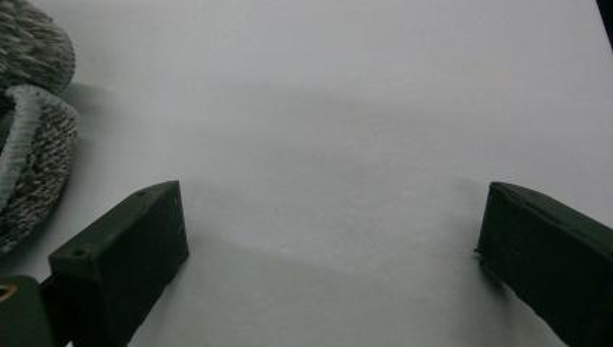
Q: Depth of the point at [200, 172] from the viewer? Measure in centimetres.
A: 11.7 cm
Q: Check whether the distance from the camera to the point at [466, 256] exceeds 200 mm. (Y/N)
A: N
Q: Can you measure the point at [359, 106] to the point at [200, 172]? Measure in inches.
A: 2.7 in
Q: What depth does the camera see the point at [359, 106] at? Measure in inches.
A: 5.1 in
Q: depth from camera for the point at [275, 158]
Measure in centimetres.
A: 11.9 cm
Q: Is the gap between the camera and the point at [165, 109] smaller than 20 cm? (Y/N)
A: Y
